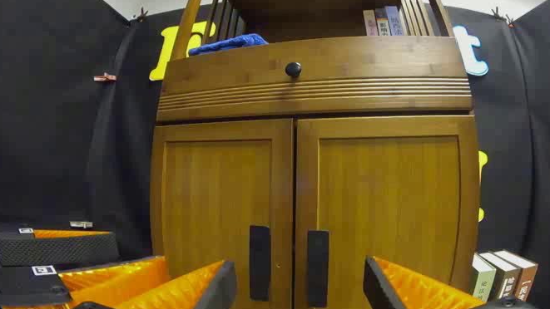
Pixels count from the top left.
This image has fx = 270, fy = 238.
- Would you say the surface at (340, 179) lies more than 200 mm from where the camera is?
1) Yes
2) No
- 1
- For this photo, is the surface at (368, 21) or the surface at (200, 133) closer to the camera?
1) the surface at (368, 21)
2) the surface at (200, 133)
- 2
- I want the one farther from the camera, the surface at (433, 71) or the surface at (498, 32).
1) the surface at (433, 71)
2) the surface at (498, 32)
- 2
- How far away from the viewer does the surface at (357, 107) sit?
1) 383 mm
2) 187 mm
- 1
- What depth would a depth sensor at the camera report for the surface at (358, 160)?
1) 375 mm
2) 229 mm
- 1
